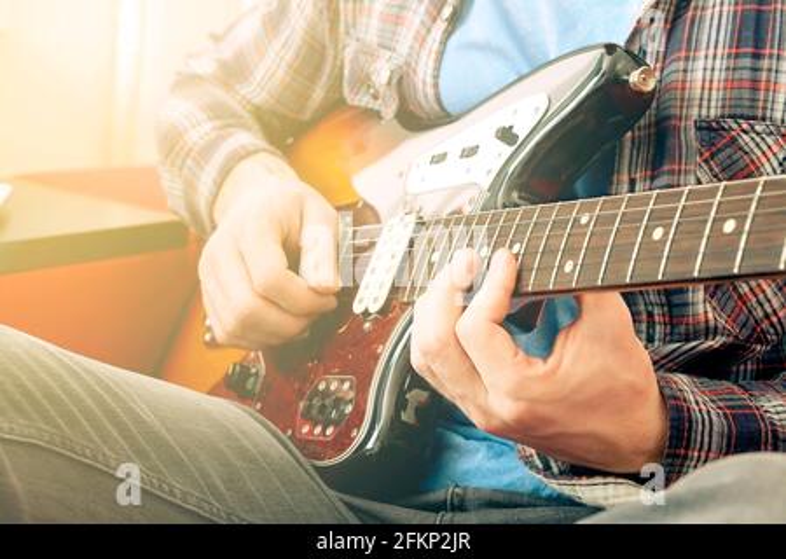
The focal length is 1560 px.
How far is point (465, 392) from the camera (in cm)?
93.7
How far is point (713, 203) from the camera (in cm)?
81.9
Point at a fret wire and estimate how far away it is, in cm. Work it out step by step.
Position in the image: (748, 226)
Edges: (736, 273), (762, 179)
Span in the image = sqrt((762 - 736)^2 + (273 - 179)^2) = 98 px
Physical span: about 5.0 cm
Distance = focal length * physical span / span in the image = 1560 * 5.0 / 98 = 79.6 cm
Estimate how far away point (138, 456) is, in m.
0.888
